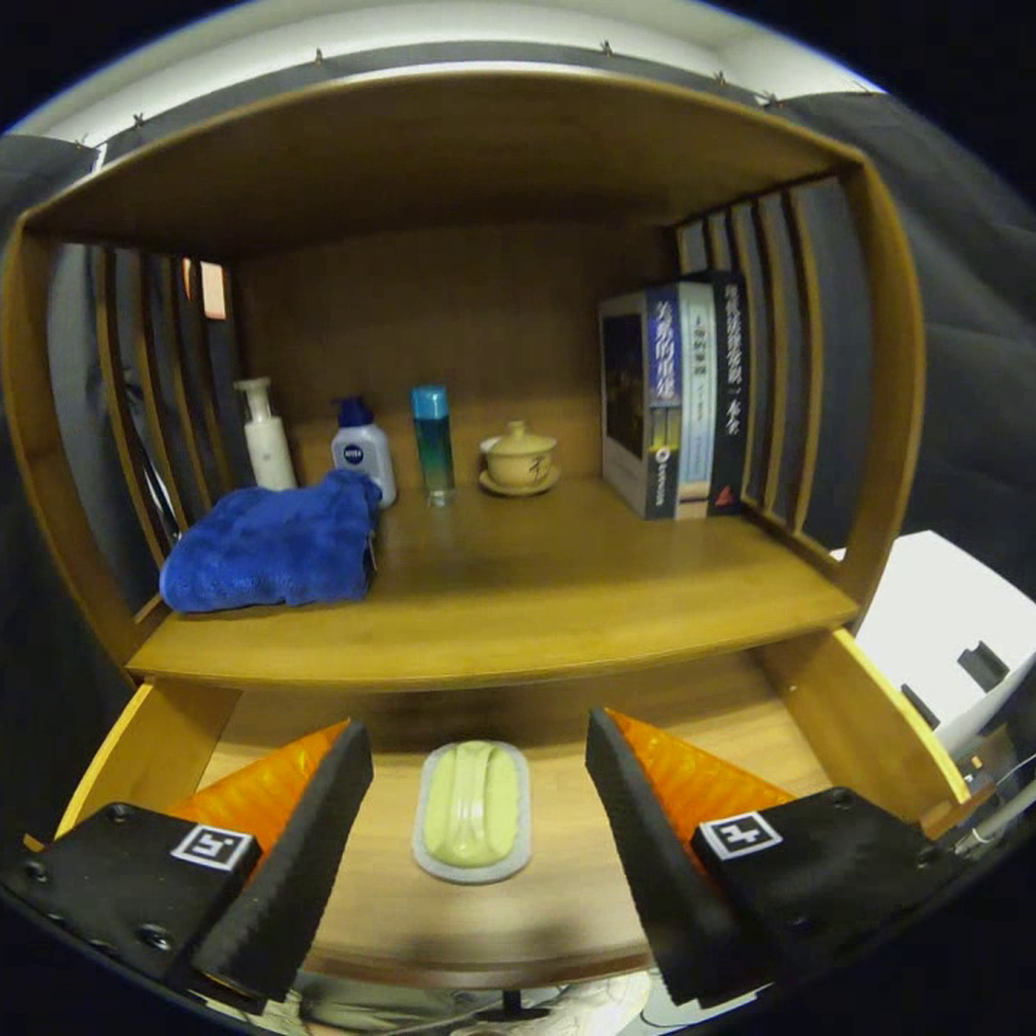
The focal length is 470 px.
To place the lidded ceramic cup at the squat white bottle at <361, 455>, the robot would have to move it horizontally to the left in the image.
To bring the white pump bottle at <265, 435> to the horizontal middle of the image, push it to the right.
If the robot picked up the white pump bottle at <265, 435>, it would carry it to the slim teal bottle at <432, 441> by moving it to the right in the frame.
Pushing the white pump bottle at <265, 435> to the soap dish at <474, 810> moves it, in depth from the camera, closer
